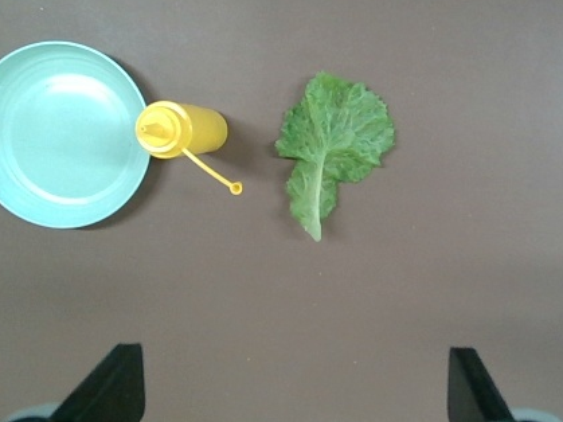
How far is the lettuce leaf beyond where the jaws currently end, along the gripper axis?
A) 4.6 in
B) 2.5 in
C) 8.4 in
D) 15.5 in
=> D
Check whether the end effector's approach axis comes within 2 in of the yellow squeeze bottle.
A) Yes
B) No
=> B
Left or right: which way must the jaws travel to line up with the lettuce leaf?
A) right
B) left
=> A
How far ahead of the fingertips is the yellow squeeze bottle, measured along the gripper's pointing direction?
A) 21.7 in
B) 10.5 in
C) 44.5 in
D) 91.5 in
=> B
